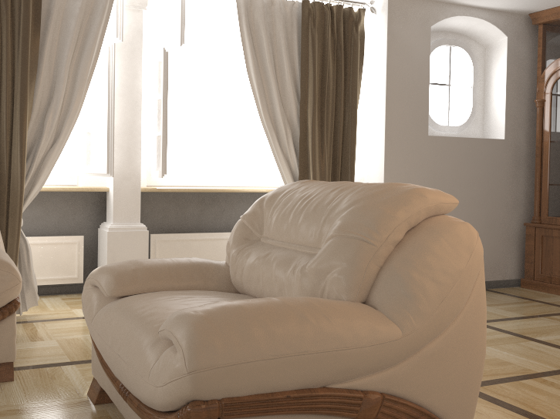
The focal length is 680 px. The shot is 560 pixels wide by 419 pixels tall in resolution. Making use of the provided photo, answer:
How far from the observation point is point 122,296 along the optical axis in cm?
260

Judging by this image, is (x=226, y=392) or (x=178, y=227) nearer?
(x=226, y=392)

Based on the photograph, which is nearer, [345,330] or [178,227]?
[345,330]

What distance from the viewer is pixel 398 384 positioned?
6.47 ft

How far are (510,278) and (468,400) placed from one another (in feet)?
13.2

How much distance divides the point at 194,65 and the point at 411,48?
173cm

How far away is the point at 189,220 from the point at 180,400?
382 centimetres

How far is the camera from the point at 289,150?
5.05m

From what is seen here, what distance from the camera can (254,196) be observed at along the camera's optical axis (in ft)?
18.8

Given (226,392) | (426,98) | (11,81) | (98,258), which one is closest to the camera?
(226,392)

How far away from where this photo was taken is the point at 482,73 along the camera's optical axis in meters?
5.94

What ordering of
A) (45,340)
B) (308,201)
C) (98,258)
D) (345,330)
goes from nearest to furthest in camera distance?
(345,330) → (308,201) → (45,340) → (98,258)

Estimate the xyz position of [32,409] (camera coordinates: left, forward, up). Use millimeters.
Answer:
(949, 2618, -768)

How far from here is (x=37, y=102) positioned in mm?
4214

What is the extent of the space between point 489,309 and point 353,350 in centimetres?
325

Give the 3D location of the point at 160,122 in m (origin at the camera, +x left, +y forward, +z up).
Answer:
(0.89, 5.09, 0.66)

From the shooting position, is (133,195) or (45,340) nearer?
(45,340)

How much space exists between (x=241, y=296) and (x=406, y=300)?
0.77 meters

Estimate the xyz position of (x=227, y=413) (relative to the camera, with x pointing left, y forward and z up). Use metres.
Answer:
(0.13, 1.72, -0.51)

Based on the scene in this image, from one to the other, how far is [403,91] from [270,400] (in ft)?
12.8

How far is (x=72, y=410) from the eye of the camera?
261cm

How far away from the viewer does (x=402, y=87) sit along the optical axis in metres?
5.27

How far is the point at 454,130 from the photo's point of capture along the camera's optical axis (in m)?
5.81
